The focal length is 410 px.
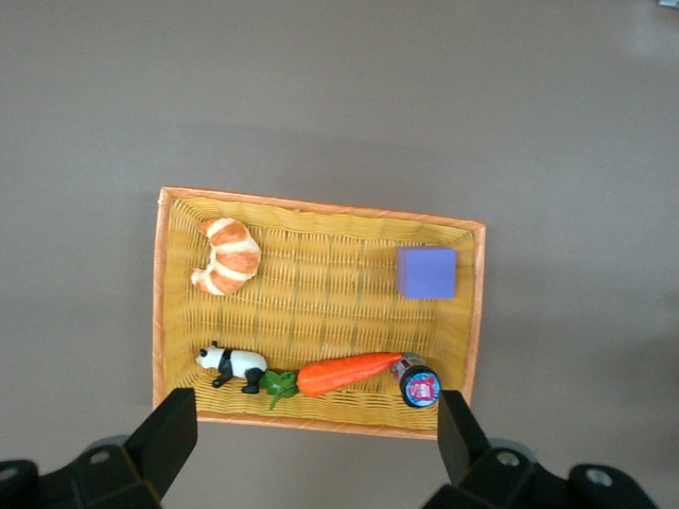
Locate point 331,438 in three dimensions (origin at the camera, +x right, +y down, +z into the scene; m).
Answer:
(-0.016, 0.256, 0.585)

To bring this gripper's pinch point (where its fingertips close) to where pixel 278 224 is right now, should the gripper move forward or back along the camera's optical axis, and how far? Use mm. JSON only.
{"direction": "forward", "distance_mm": 370}

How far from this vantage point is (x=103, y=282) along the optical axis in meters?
0.546

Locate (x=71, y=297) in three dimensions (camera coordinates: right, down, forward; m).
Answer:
(-0.362, 0.051, 0.545)

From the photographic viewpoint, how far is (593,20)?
555 mm

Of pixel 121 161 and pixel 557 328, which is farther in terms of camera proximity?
pixel 557 328

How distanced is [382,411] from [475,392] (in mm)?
146

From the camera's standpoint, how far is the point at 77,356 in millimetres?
552

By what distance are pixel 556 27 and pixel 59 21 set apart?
647mm

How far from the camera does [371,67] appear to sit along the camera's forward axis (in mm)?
542

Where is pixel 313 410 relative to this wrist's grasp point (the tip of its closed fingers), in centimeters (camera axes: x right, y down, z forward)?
(-2.8, 13.5, 36.8)

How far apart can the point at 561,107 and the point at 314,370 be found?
0.492 meters

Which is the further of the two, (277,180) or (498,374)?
(498,374)

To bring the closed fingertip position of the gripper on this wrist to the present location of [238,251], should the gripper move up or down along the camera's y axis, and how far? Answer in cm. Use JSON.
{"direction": "up", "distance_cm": 7.1}

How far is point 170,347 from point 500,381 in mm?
456

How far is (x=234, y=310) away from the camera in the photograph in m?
0.553

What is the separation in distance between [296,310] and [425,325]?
0.588ft

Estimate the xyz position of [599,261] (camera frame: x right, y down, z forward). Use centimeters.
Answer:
(36.9, 0.3, 58.6)

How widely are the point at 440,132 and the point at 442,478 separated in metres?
0.498

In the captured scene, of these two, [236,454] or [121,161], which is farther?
[236,454]

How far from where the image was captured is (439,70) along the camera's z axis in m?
0.548

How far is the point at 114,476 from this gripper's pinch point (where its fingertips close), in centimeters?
8.2

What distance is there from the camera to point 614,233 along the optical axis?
0.584 meters

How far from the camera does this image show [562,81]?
0.560m

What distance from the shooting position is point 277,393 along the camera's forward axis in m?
0.520
